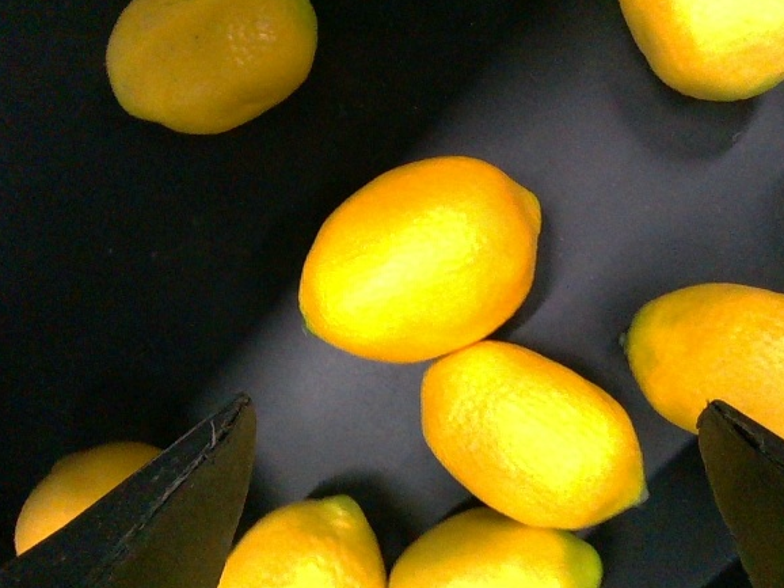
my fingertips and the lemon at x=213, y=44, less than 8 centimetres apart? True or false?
False
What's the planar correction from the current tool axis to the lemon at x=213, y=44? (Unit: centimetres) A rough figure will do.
Left by 8 centimetres, up by 5 centimetres
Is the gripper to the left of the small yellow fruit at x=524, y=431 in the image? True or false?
True
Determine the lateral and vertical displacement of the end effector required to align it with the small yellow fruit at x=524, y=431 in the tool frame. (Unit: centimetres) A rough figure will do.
Right by 2 centimetres, down by 5 centimetres
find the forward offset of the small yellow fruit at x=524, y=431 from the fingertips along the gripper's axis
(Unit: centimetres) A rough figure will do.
5 centimetres
